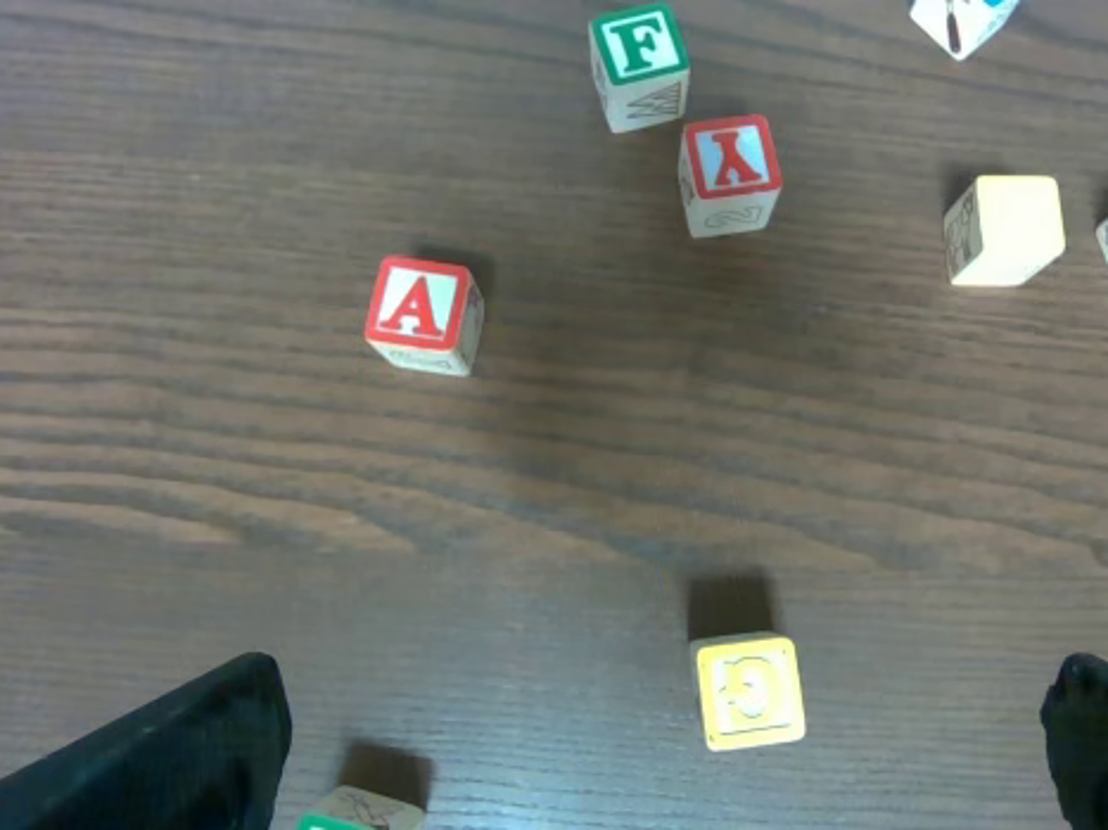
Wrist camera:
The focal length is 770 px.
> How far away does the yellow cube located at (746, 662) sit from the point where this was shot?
The depth is 23.3 cm.
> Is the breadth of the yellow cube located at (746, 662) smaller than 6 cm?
Yes.
